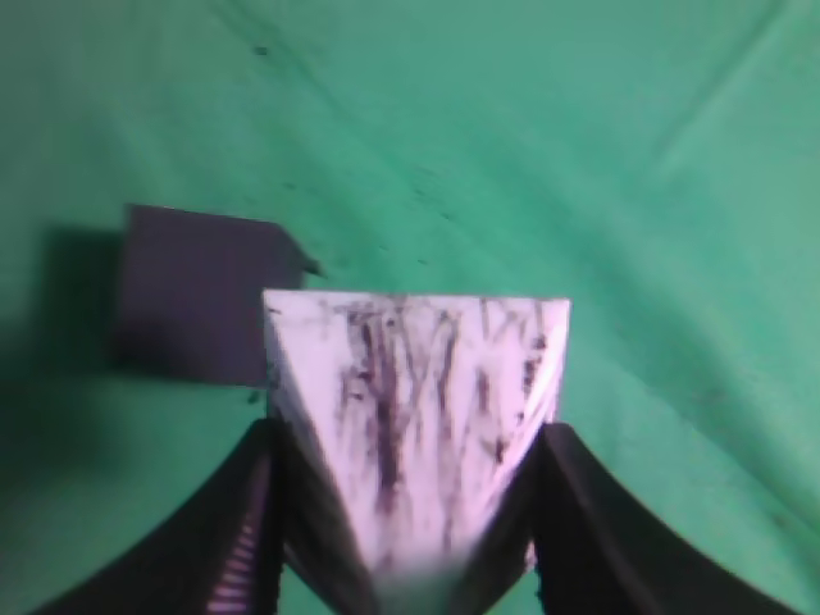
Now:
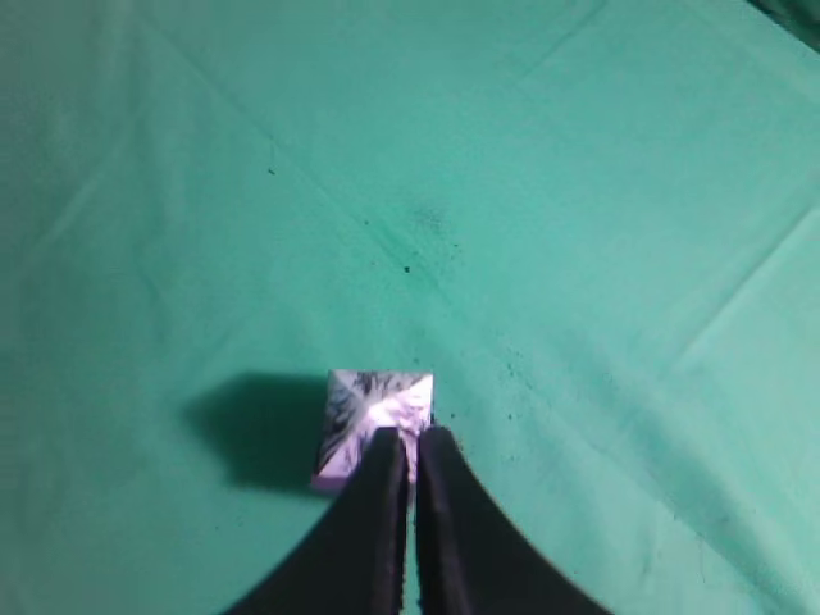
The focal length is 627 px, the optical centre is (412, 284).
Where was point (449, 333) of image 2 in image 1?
[329, 144]
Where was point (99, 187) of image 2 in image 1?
out of view
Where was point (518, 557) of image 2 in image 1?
on the gripper
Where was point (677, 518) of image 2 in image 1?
[650, 391]
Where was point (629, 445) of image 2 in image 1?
[587, 294]
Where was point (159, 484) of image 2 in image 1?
out of view
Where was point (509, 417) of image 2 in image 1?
[417, 261]
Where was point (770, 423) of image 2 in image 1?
[785, 257]
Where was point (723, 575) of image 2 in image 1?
[711, 465]
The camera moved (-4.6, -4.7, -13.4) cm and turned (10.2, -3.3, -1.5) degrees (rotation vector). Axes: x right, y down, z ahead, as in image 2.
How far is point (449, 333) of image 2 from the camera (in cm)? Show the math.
Match in image 1: (329, 144)
Lens distortion: small
With the camera's turn undone = (329, 144) rotated by (-10.2, 3.3, 1.5) degrees = (369, 257)
Disparity in x = 369 - 449 = -80 px
Pixels from centre = 369 - 412 = -43 px
Depth = (focal length * move right - pixels from centre * move ahead) / disparity = (627 * (-4.6) - (-43) * (-13.4)) / (-80) = (-2884.2 - 576.2) / (-80) = -3460.4 / (-80) = 43.3 cm
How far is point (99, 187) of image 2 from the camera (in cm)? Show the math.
Match in image 1: out of view, so can't triangulate
Estimated depth ~ 48.3 cm
